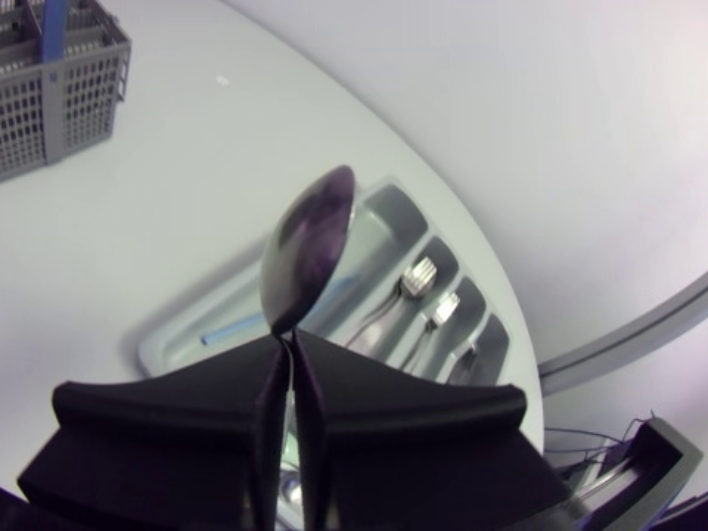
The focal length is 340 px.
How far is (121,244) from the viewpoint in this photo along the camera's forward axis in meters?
0.232

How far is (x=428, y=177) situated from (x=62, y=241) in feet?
1.931

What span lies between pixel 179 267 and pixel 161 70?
0.305 metres

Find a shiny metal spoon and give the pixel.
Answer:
(309, 244)

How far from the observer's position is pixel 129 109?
288 millimetres

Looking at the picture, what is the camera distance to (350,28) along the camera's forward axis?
0.542m

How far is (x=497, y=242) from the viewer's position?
0.714 m

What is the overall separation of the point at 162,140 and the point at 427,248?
34.2 centimetres

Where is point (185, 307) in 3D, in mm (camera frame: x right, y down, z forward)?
(-136, 36, 247)

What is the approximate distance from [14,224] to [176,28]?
0.447 meters

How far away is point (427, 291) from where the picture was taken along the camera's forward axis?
1.373 ft

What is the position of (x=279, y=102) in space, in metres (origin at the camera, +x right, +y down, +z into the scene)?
(-0.106, -0.247, 0.457)

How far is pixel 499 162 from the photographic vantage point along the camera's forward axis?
24.02 inches

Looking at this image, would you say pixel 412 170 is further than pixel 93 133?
Yes

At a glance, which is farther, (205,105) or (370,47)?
(370,47)

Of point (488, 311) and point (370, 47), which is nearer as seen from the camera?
point (488, 311)

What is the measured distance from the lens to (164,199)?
276 mm

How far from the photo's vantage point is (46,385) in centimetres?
14.9
